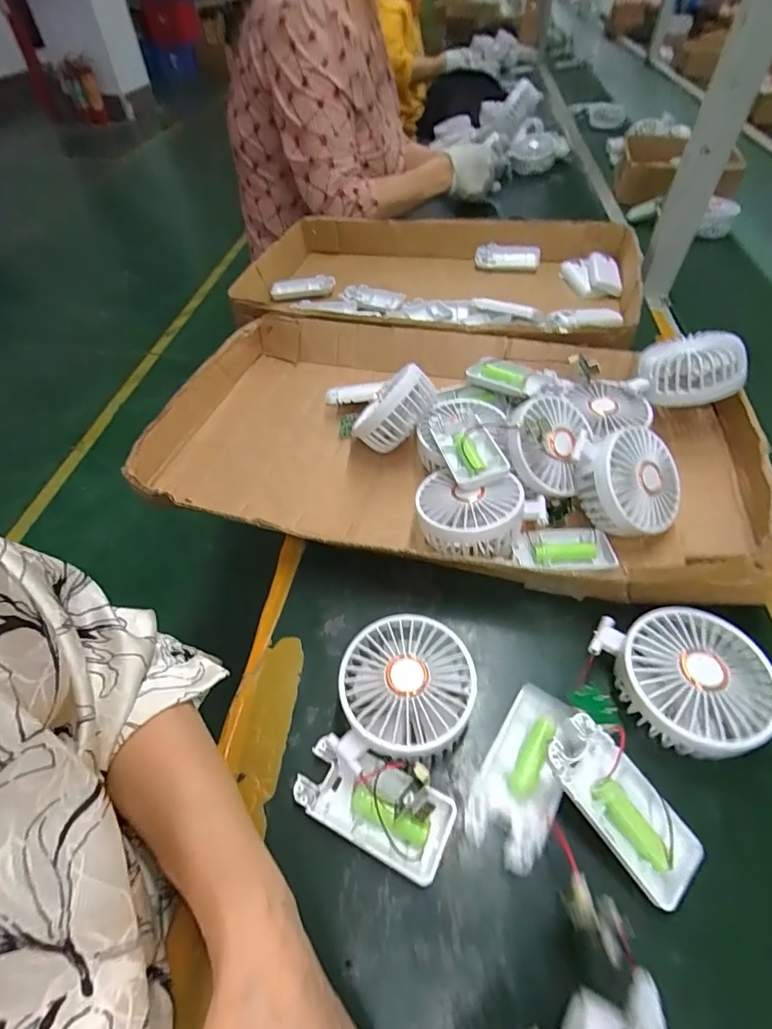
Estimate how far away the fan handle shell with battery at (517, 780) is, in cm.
29.7
